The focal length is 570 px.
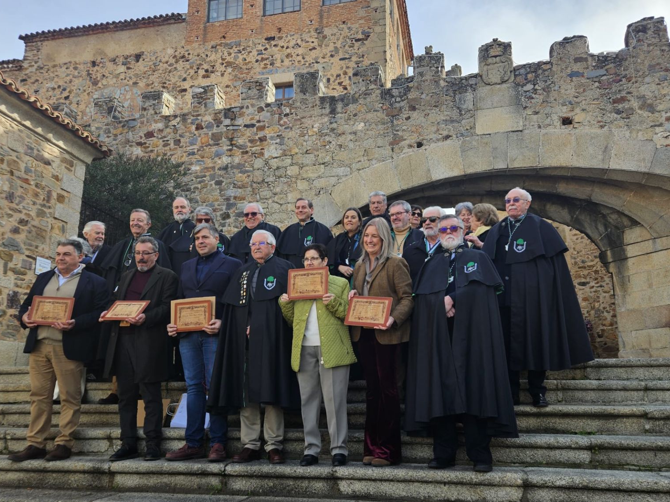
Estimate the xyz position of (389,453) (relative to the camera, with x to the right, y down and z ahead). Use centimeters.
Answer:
(36, 134, 369)

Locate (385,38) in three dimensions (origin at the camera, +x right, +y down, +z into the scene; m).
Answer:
(1.37, -5.71, 15.48)

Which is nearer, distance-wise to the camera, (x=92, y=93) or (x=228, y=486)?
(x=228, y=486)

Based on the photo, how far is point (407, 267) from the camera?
13.5 ft

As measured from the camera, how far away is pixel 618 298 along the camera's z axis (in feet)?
31.5

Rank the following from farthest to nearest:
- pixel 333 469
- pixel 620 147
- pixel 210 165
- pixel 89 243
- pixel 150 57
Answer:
pixel 150 57 > pixel 210 165 > pixel 620 147 > pixel 89 243 > pixel 333 469

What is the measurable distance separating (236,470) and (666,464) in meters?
2.70

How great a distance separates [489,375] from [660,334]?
6734 millimetres

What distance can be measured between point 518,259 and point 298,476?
2349 mm

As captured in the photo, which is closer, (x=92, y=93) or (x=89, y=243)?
(x=89, y=243)

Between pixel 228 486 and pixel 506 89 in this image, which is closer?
pixel 228 486

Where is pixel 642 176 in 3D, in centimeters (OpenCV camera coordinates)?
(469, -114, 864)

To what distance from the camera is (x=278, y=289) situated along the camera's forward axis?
14.0 feet

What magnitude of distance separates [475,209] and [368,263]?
1596 millimetres

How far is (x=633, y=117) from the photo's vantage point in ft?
28.6

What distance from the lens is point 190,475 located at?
3.79m

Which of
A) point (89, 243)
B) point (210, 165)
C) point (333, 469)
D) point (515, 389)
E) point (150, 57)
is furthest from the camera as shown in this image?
point (150, 57)

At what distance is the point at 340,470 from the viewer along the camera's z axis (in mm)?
3475

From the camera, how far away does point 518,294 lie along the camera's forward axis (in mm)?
4370

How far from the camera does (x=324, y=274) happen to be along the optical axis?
4.04m

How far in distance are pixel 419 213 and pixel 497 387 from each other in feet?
9.34

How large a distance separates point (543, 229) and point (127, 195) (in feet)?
25.9

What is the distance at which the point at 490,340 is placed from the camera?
3661mm
